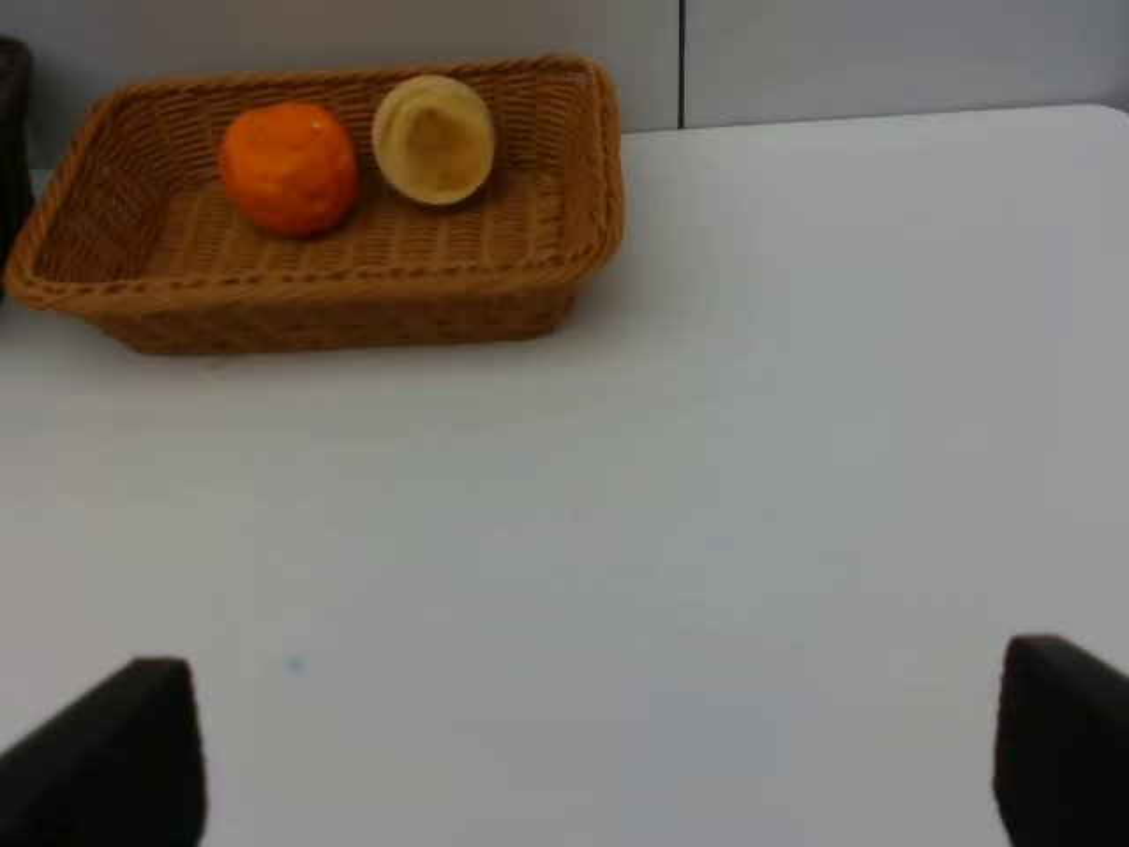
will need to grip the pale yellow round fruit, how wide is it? 6.5cm
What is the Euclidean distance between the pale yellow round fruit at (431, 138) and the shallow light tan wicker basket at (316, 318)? 12.2cm
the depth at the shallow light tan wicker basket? 52.4cm
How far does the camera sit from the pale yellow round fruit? 57.1cm
